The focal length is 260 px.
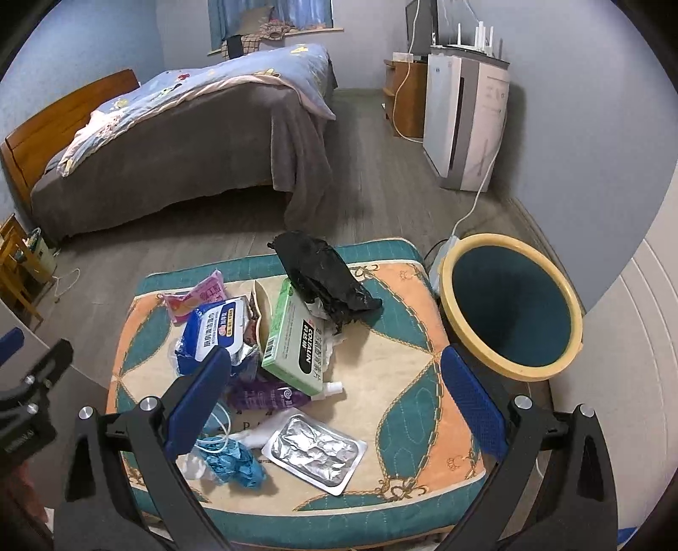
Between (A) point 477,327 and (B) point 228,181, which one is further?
(B) point 228,181

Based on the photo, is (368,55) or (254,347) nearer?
(254,347)

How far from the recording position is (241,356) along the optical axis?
250 mm

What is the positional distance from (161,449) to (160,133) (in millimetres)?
987

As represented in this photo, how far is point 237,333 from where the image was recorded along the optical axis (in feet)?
0.886

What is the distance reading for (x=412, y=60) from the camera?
3.456 ft

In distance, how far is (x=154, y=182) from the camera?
2.531 feet

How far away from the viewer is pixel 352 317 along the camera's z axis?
1.101 feet

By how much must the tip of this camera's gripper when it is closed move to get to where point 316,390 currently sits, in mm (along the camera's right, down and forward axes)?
(-21, 80, 122)

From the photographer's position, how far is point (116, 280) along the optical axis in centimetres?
75.9

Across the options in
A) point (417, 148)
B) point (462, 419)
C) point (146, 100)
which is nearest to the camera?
point (462, 419)

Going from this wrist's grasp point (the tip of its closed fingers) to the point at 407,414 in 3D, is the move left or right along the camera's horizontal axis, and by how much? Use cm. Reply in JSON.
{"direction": "right", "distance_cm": 7.8}

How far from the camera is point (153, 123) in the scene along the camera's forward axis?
62.0cm

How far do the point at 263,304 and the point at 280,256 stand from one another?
0.194ft

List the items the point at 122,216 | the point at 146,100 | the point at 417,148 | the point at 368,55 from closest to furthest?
the point at 146,100 < the point at 122,216 < the point at 417,148 < the point at 368,55

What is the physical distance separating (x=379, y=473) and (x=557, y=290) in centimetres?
40.2

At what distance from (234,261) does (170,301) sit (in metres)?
0.130

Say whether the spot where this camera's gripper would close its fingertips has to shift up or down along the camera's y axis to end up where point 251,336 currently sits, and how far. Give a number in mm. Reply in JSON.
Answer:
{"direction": "down", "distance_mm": 29}

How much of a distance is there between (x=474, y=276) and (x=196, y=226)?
967 millimetres

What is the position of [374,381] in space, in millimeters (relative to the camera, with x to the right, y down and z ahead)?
(46, 122, 287)

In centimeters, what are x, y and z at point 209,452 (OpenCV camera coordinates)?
(-12.7, 17.6, 19.5)

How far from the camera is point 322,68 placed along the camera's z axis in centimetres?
101.8

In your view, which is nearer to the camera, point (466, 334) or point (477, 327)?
point (466, 334)

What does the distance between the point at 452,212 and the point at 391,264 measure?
63.7 cm

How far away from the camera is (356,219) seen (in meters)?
0.874

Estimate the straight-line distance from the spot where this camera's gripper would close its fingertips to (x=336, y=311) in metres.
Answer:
0.163

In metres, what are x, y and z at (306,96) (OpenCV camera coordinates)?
(-0.088, -0.540, 0.638)
